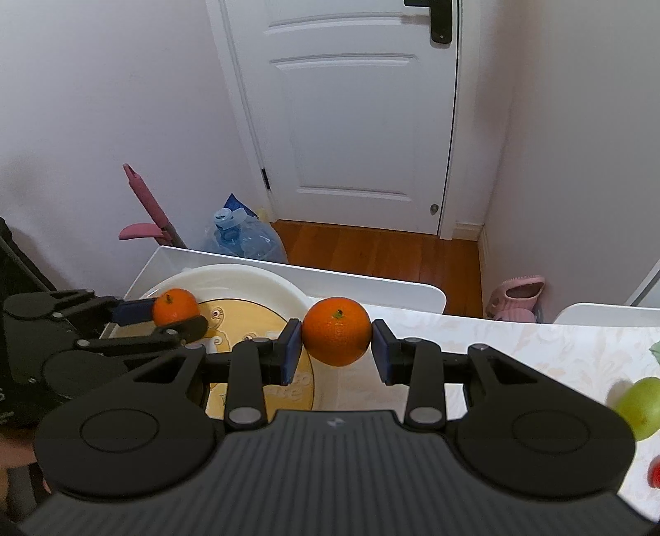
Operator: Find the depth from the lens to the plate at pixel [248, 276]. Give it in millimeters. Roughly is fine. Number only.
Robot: 253
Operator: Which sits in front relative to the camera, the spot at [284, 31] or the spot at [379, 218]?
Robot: spot at [284, 31]
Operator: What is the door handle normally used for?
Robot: It is normally used for opening and closing the door.
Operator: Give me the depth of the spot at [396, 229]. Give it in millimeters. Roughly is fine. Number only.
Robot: 1394
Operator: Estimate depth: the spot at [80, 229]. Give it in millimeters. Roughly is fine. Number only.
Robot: 547
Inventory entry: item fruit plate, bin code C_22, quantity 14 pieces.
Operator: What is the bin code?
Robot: The bin code is C_22.
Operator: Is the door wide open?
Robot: No, the door is closed.
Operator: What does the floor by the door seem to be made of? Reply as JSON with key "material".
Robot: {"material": "wood"}
